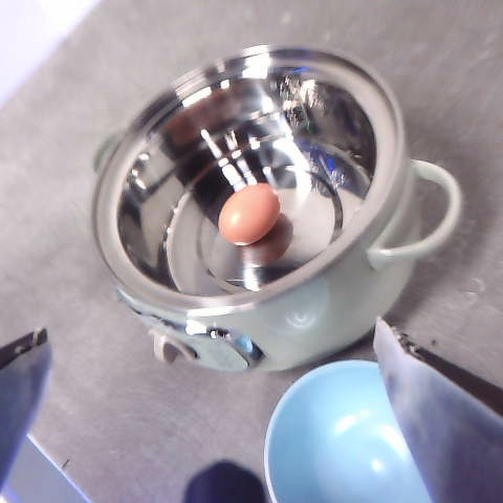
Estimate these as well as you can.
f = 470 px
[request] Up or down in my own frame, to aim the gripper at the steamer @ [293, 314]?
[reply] down
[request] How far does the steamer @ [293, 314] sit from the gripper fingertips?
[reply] approx. 6.4 in
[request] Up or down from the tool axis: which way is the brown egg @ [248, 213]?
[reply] down
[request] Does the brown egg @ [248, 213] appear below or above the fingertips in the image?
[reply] above
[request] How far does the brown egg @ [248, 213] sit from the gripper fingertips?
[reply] approx. 9.9 in
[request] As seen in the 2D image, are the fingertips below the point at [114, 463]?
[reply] no
